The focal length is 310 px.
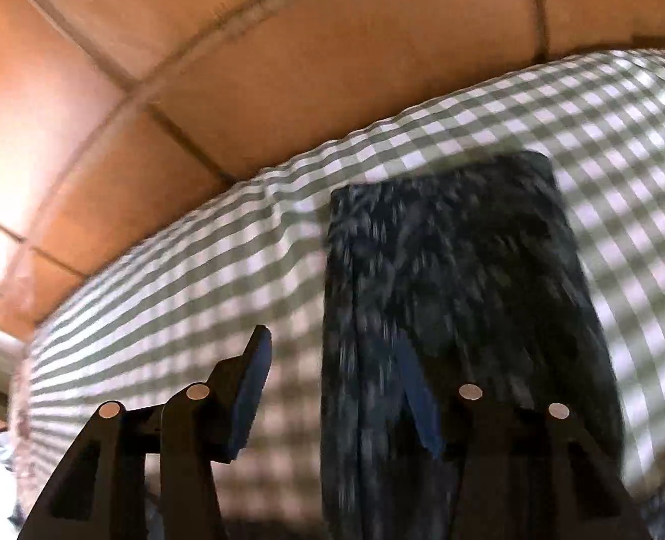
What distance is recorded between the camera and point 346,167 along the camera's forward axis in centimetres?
21.6

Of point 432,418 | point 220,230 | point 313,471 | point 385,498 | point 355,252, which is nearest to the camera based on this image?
point 432,418

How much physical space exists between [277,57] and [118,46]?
0.152 meters

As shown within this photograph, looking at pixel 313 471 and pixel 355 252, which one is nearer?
pixel 313 471

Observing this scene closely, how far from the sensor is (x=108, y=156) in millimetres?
271

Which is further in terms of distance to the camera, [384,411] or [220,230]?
[220,230]

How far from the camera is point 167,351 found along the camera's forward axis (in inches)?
9.00

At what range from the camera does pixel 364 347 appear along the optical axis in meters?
0.149

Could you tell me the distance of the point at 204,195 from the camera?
0.350 meters

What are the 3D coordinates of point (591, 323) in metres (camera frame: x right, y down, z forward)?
(0.121, 0.026, 0.106)

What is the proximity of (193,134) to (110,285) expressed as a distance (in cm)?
22.8

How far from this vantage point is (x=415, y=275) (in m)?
0.158

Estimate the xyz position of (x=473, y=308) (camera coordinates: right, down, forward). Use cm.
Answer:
(6.7, 1.9, 13.8)

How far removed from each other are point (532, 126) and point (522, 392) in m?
0.170

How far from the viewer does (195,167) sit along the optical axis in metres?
0.317

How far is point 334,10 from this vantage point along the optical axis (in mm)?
200

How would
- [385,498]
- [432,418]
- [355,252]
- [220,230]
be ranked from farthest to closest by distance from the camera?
[220,230], [355,252], [385,498], [432,418]

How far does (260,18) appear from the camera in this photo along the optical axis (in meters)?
0.197

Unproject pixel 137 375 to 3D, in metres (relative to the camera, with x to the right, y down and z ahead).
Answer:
(-0.182, 0.101, 0.238)

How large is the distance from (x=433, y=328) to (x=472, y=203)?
0.075 metres

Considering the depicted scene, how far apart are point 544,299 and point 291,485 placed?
0.162 meters

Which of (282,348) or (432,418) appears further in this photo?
(282,348)

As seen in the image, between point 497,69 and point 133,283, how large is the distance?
1.546 ft
